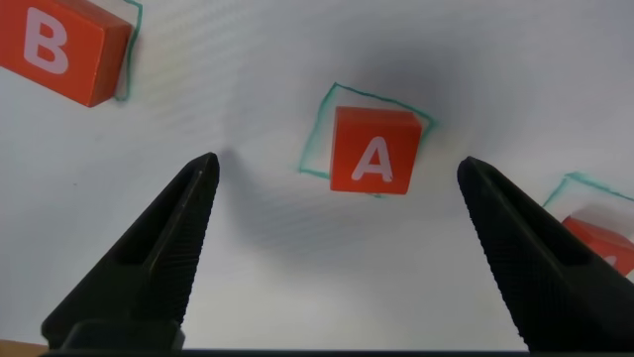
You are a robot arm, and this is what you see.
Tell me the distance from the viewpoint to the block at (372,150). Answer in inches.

4.4 inches, roughly.

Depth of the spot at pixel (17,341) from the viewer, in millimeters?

Maybe 195 millimeters.

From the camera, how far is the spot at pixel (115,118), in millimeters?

Close to 126 millimeters.

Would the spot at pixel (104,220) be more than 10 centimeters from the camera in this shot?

yes

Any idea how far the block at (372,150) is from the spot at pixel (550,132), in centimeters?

My estimate is 7.4 centimeters.

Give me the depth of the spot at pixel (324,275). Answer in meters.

It's about 0.164 meters away.

